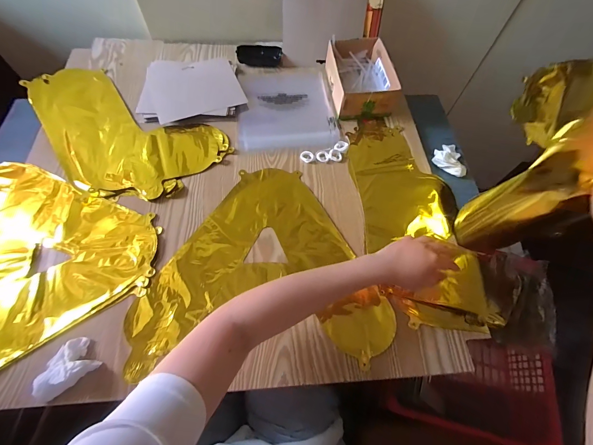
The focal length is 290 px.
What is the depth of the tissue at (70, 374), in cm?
38.3
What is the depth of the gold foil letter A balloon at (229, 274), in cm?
48.4
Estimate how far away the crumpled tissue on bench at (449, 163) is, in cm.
60.5
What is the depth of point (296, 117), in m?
0.639
